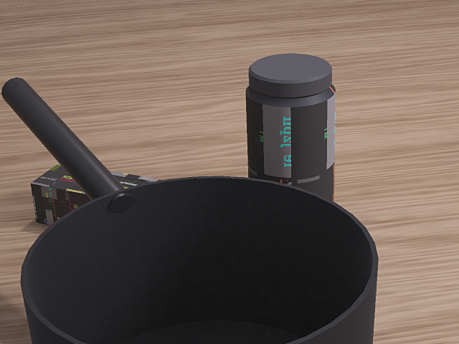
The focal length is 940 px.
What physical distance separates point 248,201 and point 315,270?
6.3cm

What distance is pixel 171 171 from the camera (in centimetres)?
89.3

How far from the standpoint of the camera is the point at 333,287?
0.601 m

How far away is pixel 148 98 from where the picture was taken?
3.496ft

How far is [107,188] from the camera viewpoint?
610mm

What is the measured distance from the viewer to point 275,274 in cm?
63.5

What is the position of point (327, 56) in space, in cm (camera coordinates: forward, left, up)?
(117.2, -12.2, 14.4)

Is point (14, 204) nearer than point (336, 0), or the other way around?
point (14, 204)

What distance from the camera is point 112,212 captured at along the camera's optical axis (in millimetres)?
606

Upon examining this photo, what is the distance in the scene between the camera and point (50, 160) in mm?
926

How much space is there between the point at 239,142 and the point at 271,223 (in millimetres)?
332

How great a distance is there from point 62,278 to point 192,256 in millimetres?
99

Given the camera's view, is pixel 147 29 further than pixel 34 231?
Yes

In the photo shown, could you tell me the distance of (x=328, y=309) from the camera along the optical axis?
2.009 ft

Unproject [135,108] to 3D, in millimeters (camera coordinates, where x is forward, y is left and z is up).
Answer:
(1040, 104, 70)

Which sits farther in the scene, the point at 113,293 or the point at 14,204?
the point at 14,204

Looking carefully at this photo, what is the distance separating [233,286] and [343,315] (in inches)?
7.35
